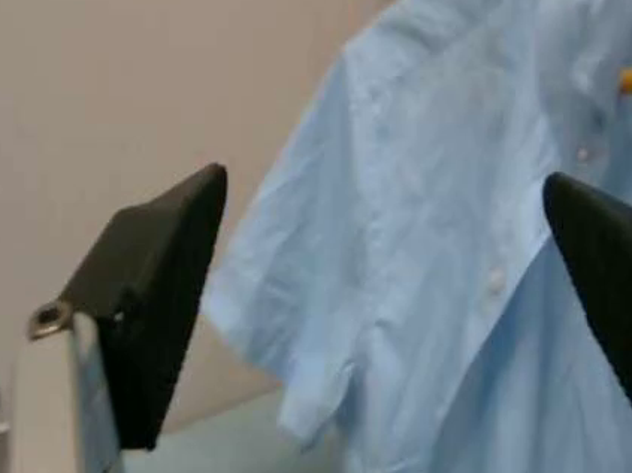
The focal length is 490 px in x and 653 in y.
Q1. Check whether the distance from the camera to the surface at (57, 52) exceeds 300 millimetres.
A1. Yep.

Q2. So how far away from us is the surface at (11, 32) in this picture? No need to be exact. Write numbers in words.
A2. Four hundred ninety-eight millimetres.

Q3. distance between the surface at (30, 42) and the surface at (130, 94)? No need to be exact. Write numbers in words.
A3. One hundred six millimetres.

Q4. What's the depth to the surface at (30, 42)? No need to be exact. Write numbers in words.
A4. Five hundred eight millimetres.

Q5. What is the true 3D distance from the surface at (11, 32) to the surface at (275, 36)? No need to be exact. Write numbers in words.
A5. Three hundred fourteen millimetres.

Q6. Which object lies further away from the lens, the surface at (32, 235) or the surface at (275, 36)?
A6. The surface at (275, 36).

